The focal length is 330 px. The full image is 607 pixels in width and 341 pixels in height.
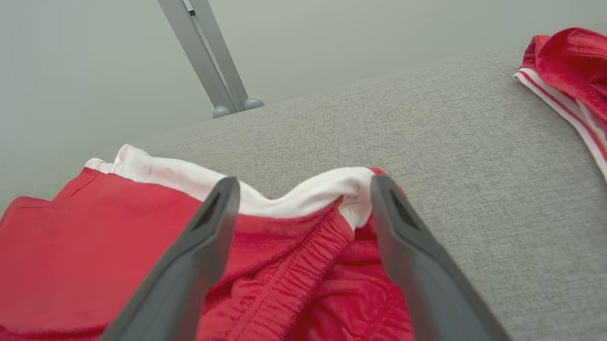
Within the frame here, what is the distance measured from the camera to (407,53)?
61.0 centimetres

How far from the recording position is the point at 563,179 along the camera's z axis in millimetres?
184

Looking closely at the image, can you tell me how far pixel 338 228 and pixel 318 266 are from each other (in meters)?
0.02

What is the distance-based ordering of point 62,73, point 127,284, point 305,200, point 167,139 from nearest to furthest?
1. point 305,200
2. point 127,284
3. point 167,139
4. point 62,73

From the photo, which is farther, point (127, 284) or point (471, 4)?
point (471, 4)

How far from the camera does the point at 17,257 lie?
0.20 meters

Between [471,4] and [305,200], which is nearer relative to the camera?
[305,200]

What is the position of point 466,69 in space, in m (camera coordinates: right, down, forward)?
(0.150, -0.093, 0.305)

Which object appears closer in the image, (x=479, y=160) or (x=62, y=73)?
(x=479, y=160)

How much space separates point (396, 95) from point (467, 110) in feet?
0.22

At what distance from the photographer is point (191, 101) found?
66.6cm

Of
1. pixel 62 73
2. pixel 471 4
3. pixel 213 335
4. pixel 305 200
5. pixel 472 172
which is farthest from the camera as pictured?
pixel 62 73

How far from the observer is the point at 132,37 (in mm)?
578

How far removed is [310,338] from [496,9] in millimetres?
642

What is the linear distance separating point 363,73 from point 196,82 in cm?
32.6

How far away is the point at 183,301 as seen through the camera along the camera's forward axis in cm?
6.9

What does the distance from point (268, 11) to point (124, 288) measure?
51.3 centimetres

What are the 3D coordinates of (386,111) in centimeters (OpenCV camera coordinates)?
(7.0, -5.0, 28.0)

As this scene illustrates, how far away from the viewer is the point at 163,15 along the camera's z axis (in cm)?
55.6

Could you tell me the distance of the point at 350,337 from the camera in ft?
0.41

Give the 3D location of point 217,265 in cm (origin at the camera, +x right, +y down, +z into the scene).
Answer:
(-2.2, 2.5, 8.6)

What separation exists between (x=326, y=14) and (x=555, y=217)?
49.7 centimetres

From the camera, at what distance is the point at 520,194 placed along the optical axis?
0.601 feet
